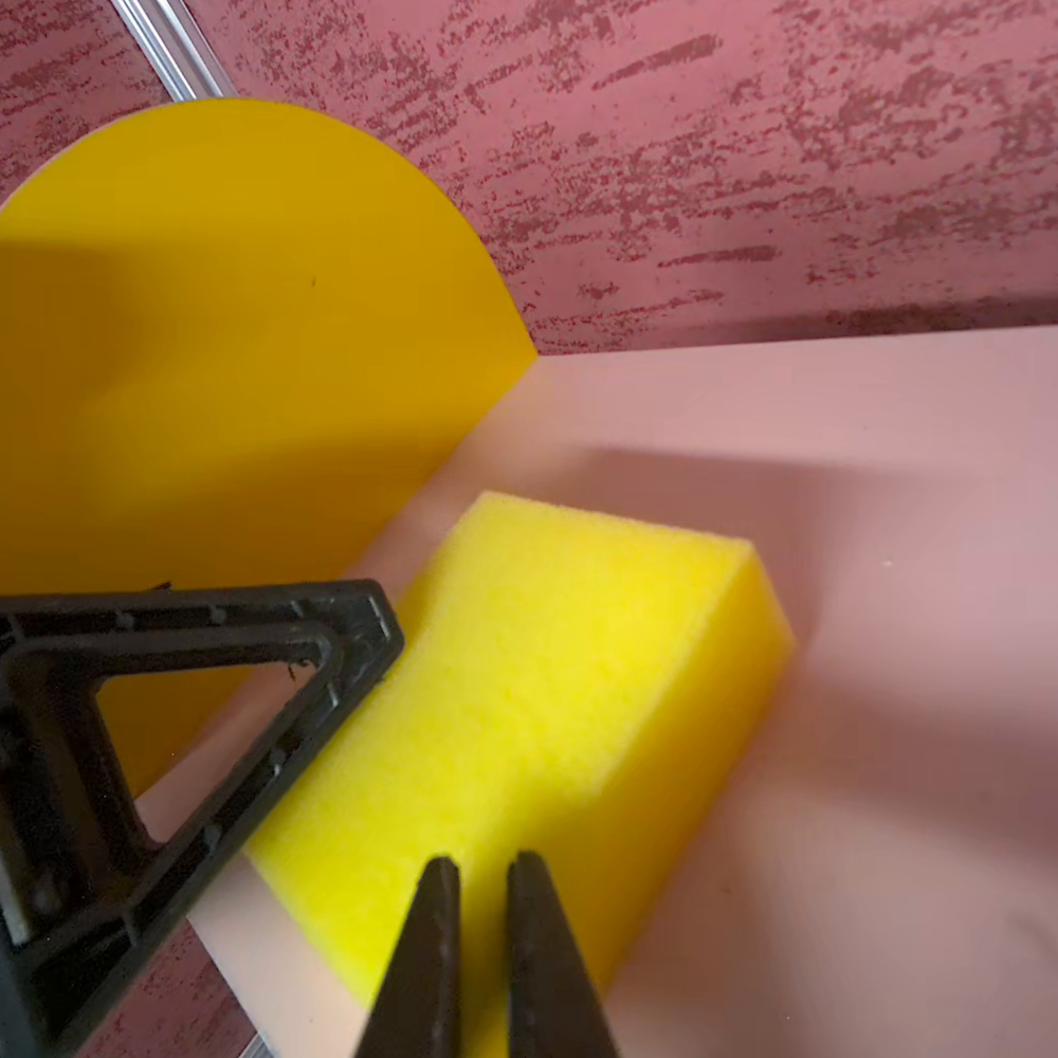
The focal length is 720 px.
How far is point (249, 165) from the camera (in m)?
0.204
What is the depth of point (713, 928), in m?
0.106
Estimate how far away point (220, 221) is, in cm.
20.0
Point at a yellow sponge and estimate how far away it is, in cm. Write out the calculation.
Location: (568, 688)
Endpoints: (351, 721), (652, 905)
Size in the image = sqrt((652 - 351)^2 + (905 - 721)^2) = 353 px
Real size: about 5.8 cm
Distance from the camera = focal length * real size / size in the image = 720 * 5.8 / 353 = 11.8 cm
